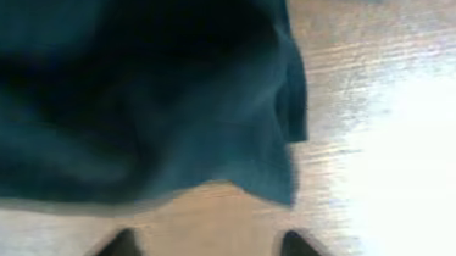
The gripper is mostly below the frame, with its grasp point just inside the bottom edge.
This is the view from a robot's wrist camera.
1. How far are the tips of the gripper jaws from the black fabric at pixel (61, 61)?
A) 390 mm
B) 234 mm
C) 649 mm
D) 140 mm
D
